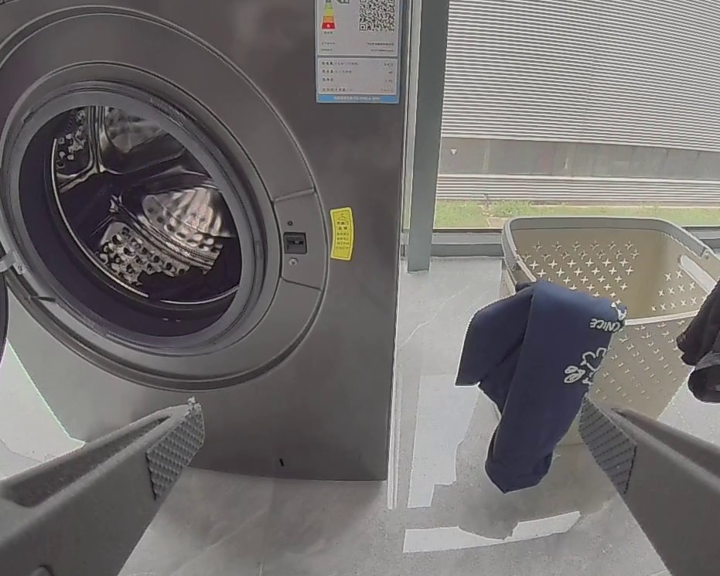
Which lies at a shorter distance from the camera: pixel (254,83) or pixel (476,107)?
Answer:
The nearer one is pixel (254,83).
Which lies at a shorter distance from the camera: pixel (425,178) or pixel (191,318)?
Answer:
The nearer one is pixel (191,318).
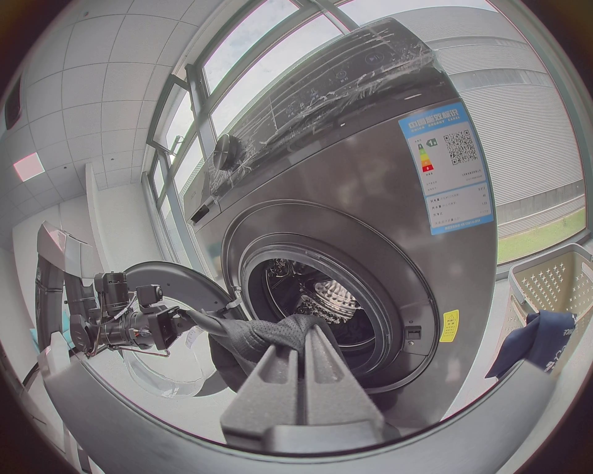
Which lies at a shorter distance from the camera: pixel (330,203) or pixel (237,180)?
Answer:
The nearer one is pixel (330,203).
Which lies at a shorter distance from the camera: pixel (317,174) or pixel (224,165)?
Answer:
The nearer one is pixel (317,174).
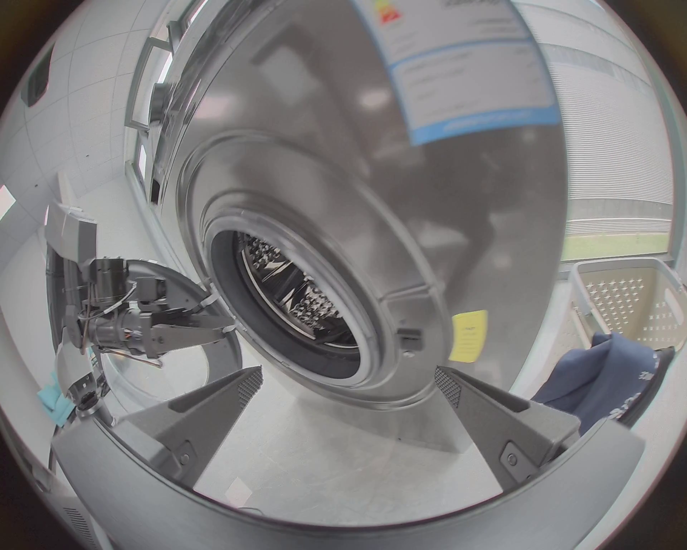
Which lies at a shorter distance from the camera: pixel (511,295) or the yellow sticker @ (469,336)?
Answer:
The nearer one is pixel (511,295).
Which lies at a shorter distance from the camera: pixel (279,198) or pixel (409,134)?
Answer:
The nearer one is pixel (409,134).
